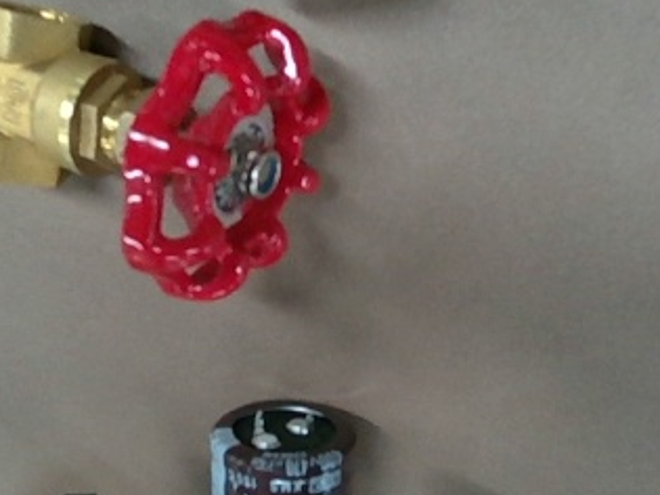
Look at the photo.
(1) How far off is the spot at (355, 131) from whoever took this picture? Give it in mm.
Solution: 167 millimeters, roughly.
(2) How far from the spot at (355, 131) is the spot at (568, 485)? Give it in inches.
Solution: Estimated: 3.5 inches.
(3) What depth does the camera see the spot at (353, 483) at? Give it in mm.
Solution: The depth is 169 millimeters.
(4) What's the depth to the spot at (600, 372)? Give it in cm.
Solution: I'd estimate 17.0 centimeters.
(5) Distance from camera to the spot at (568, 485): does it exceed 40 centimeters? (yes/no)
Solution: no
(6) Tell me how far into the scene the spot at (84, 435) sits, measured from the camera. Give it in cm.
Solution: I'd say 19.5 centimeters.
